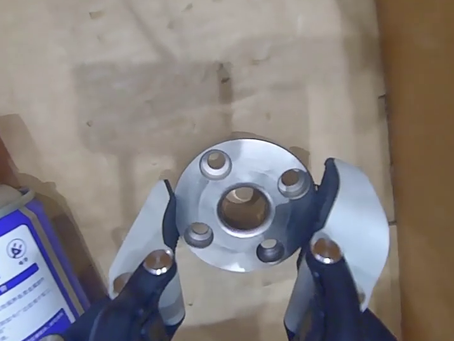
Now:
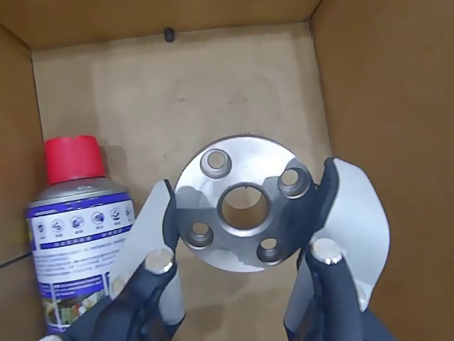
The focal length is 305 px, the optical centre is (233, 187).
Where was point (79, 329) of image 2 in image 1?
on the gripper
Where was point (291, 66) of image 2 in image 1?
out of view
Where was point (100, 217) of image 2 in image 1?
out of view
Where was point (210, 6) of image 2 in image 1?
out of view
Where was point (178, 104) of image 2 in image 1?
[93, 22]
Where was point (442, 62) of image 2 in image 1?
out of view
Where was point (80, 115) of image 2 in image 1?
out of view
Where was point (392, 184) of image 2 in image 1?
out of view
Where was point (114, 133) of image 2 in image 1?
[0, 93]
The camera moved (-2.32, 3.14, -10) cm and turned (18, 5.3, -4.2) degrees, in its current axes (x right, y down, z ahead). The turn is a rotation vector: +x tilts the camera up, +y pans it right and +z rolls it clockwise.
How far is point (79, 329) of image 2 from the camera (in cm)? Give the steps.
Match in image 1: it moves with the camera, so can't triangulate
Depth by eye ≈ 8.0 cm
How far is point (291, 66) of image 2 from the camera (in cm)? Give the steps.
Match in image 1: out of view, so can't triangulate
Depth by eye ≈ 23.8 cm
